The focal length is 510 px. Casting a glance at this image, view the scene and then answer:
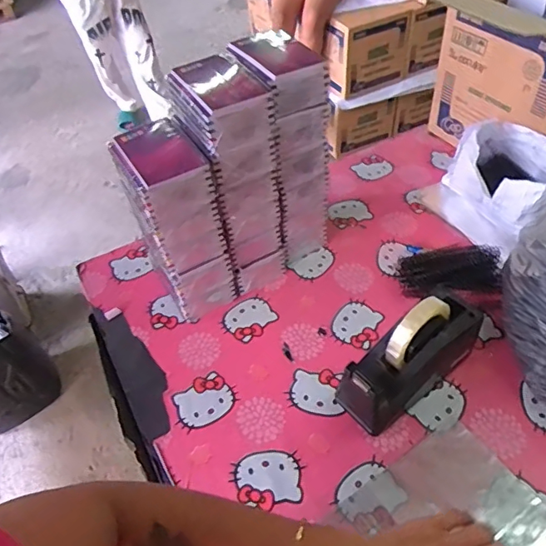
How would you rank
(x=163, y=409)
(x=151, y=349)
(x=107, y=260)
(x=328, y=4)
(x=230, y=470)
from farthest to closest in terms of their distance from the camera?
(x=328, y=4) → (x=107, y=260) → (x=151, y=349) → (x=163, y=409) → (x=230, y=470)

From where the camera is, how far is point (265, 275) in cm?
87.7

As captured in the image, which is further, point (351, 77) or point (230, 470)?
point (351, 77)

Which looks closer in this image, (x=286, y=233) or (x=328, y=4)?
(x=286, y=233)

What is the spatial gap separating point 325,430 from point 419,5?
2.114 m

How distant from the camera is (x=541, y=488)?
24.42 inches

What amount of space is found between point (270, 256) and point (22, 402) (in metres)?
1.279

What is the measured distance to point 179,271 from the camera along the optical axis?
0.750 metres

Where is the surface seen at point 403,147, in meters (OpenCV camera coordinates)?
(0.295, -0.284, 1.162)

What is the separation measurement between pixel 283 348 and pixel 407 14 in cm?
196.3

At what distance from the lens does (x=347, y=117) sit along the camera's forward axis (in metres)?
2.459

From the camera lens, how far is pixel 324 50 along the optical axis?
2.310 m

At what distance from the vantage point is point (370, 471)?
652 millimetres

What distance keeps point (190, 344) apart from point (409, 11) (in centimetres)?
198.8

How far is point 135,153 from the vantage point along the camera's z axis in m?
0.677

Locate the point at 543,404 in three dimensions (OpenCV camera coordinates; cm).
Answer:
(36.2, 17.6, 68.6)

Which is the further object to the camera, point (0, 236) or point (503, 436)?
point (0, 236)

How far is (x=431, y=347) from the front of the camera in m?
0.663

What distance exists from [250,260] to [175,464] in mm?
331

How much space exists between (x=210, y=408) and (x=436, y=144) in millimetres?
781

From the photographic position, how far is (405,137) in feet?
3.923

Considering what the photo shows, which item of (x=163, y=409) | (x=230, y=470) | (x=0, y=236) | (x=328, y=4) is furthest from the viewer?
(x=0, y=236)

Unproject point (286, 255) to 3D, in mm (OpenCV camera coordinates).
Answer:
(24, -31, 894)
